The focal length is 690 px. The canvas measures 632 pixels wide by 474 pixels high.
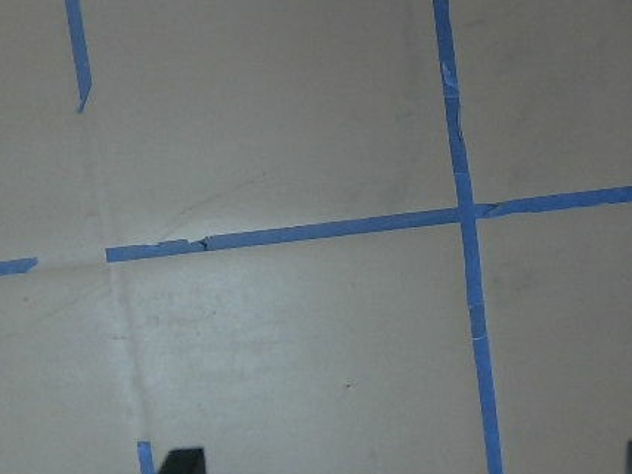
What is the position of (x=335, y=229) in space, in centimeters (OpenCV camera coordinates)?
(1.3, -0.5, 45.9)

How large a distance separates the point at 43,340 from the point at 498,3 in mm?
388

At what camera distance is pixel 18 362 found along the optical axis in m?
0.51

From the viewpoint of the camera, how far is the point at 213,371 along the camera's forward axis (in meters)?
0.49

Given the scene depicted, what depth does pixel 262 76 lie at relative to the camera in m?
0.45

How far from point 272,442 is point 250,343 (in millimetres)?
73

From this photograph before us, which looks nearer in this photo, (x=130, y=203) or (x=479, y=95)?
(x=479, y=95)

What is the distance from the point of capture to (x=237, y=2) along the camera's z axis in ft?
1.46

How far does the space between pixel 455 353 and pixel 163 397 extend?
208 millimetres

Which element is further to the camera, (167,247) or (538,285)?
(167,247)

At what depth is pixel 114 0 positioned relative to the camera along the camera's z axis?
45.9 cm

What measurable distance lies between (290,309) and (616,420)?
230 millimetres

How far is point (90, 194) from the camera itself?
0.48 m

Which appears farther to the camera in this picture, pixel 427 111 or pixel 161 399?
pixel 161 399

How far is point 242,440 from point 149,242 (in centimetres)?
15.3

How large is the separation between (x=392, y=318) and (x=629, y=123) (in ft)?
0.65

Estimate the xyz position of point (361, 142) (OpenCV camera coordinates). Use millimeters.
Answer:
(29, -62, 447)

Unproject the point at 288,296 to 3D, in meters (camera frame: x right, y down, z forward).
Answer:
(-0.018, 0.040, 0.472)

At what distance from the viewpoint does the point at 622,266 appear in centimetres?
43.2

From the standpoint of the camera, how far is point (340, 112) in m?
0.45

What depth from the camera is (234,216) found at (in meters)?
0.47
